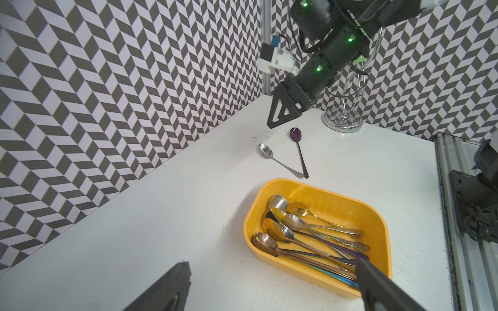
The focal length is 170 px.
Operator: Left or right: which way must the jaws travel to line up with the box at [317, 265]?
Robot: Right
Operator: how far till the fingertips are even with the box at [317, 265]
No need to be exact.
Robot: 0.14 meters
